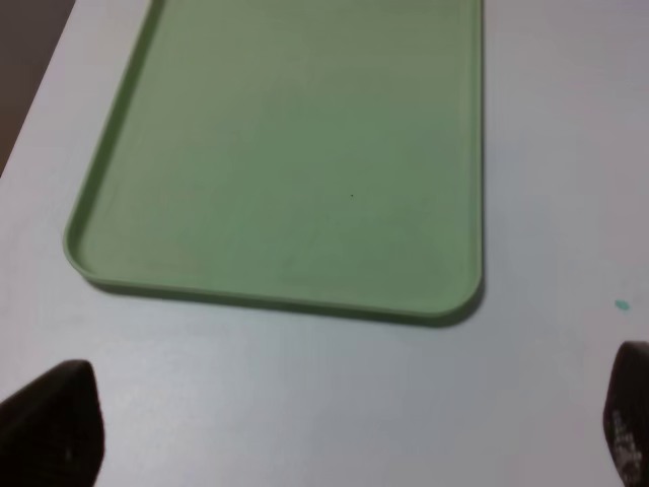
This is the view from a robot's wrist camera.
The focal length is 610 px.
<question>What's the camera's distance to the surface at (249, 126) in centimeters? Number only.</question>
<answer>45.1</answer>
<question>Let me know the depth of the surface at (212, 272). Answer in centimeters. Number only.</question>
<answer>38.9</answer>
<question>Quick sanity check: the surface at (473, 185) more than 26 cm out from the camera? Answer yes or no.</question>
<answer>yes</answer>
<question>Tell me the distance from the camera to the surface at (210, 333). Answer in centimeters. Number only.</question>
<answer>37.0</answer>
